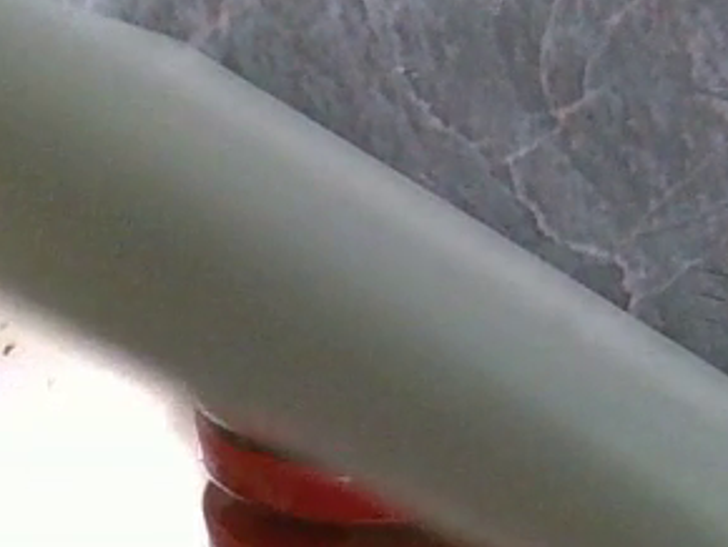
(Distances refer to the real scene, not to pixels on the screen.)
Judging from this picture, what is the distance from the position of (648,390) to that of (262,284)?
0.127ft

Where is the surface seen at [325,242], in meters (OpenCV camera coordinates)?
(-0.003, -0.003, 0.088)

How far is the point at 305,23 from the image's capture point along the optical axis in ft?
0.27

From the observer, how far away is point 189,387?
9.1 cm

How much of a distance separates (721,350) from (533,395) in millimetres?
19

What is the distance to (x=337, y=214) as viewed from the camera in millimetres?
87

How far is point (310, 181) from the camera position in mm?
86

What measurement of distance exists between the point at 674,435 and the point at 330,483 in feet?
0.13

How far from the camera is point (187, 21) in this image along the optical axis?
0.08 metres

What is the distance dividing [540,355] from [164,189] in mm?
38

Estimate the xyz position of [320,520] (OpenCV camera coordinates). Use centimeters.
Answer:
(-0.3, 1.9, 7.5)

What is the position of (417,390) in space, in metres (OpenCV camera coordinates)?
(0.005, 0.011, 0.093)

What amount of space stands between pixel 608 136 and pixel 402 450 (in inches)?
1.39

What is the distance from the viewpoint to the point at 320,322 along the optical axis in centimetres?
9.0

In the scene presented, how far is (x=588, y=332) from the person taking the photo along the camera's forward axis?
9.2cm

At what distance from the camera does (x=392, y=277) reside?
8.9 centimetres

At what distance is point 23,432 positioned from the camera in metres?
0.09

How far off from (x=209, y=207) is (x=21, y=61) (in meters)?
0.02
